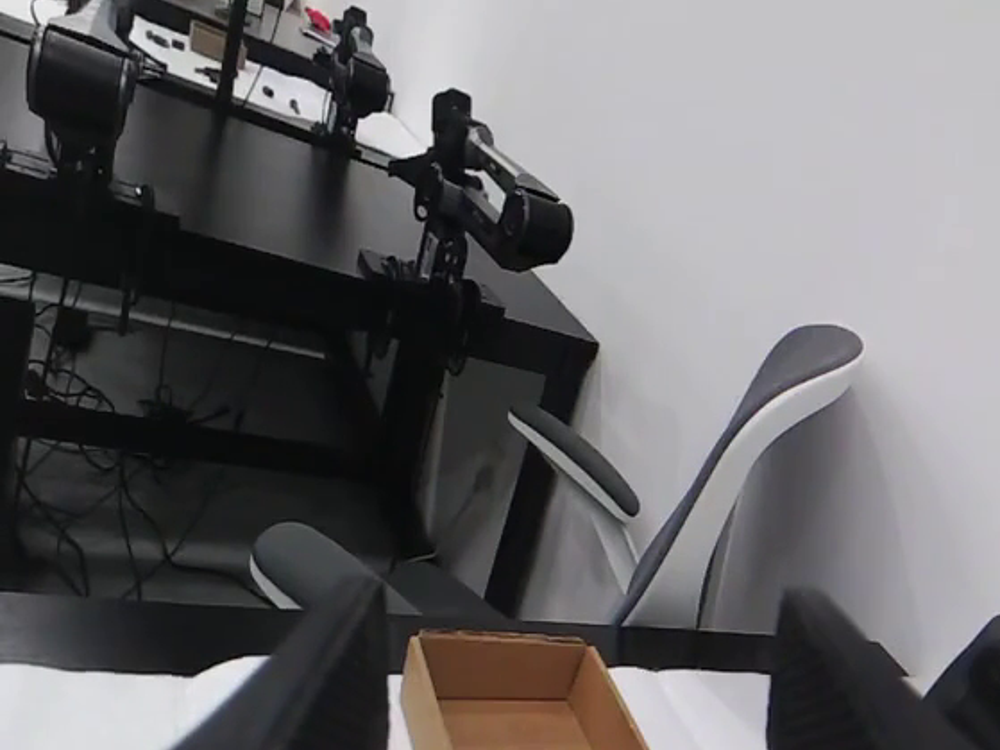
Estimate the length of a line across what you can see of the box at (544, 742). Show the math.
True size ≈ 12.3 cm
Edges: (412, 742), (646, 742)
Size in the image = 646 - 412 = 234 px
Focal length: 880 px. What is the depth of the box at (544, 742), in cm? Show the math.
Distance from the camera = focal length * true size / size in the image = 880 * 12.3 / 234 = 46.3 cm
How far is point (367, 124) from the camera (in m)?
1.724
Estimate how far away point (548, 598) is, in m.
1.129
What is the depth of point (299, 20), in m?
1.953
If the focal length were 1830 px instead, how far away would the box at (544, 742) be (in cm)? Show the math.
Distance from the camera = focal length * true size / size in the image = 1830 * 12.3 / 234 = 96.2 cm
